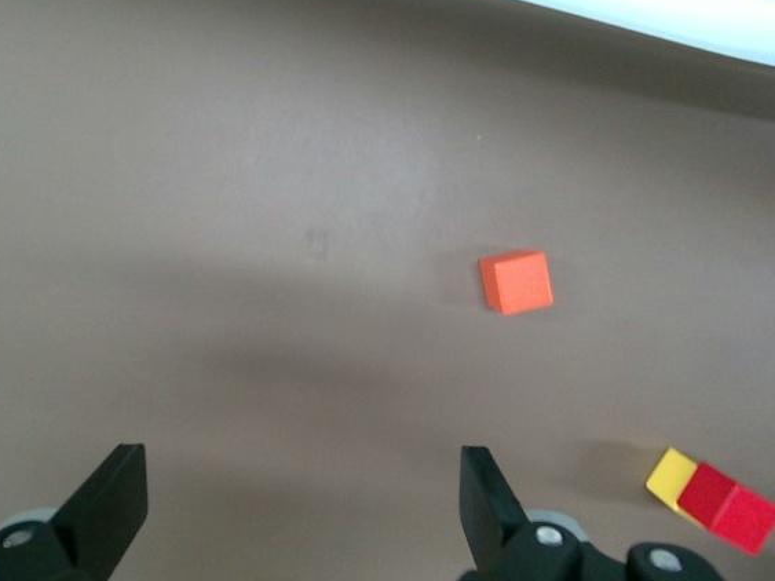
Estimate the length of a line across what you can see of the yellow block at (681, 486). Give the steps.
Real size ~ 5.2 cm
Opposite edges: (669, 505), (697, 463)
Size in the image = sqrt((697 - 669)**2 + (505 - 463)**2) = 50 px
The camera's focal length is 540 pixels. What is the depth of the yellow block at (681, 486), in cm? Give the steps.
Distance from the camera = focal length * real size / size in the image = 540 * 5.2 / 50 = 56.2 cm
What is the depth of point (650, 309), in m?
0.548
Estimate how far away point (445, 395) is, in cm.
54.7
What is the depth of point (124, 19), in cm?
50.5
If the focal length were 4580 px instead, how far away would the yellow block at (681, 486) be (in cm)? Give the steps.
Distance from the camera = focal length * real size / size in the image = 4580 * 5.2 / 50 = 476.3 cm
